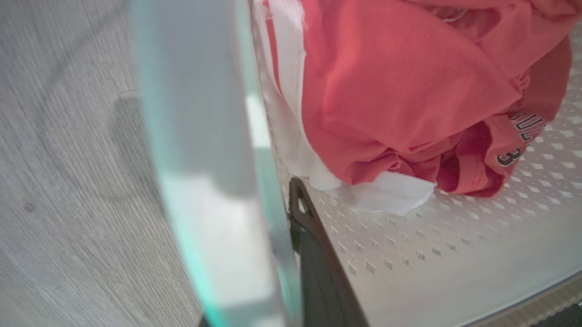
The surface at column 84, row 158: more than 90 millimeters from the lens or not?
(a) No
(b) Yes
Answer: b
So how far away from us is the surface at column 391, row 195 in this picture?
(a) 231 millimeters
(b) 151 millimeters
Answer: b
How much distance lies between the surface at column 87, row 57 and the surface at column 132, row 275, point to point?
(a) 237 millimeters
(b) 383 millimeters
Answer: a
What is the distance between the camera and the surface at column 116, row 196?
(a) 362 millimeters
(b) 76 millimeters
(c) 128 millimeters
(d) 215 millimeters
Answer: d
